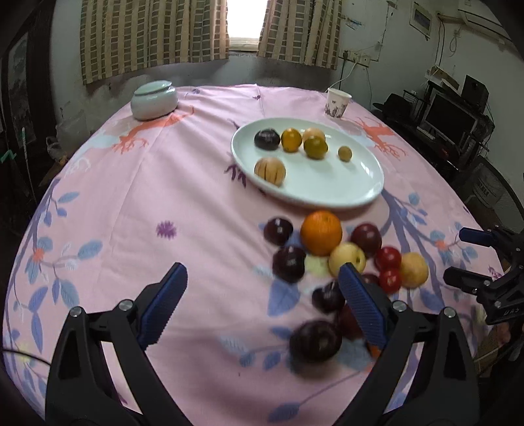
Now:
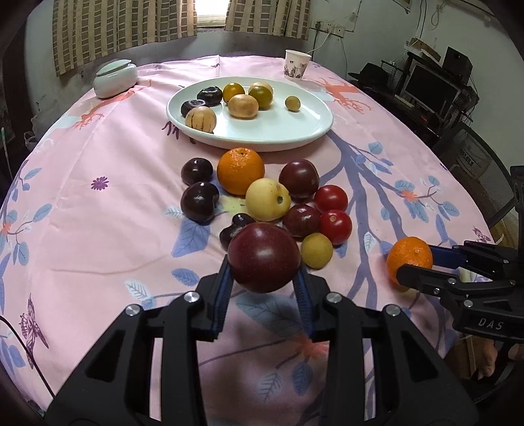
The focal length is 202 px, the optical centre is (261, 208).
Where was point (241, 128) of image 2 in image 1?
[306, 182]
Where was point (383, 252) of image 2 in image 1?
[423, 299]
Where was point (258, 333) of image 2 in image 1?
[341, 369]
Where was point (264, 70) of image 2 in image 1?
[304, 106]
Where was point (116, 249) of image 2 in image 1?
[203, 307]
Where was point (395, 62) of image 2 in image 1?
[416, 92]
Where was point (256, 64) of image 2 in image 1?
[295, 98]
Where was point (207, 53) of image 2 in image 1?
[238, 78]
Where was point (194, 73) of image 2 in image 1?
[237, 104]
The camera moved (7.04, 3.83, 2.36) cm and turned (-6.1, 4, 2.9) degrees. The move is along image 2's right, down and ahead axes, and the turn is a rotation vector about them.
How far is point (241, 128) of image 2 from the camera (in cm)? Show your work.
In image 1: (306, 182)
Lens distortion: small
Without the rotation = (306, 182) rotated by (6.1, -4, -2.9) degrees = (290, 158)
Parallax in x = 290 - 241 = 49 px
Pixels from centre = 290 - 261 = 29 px
Depth = (focal length * move right - pixels from centre * move ahead) / parallax = (202 * 7.04 - 29 * 2.36) / 49 = (1422.08 - 68.44) / 49 = 1353.64 / 49 = 27.6 cm
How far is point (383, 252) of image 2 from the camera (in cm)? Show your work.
In image 1: (423, 299)
Lens distortion: too large to triangulate
Depth by eye: about 17.3 cm
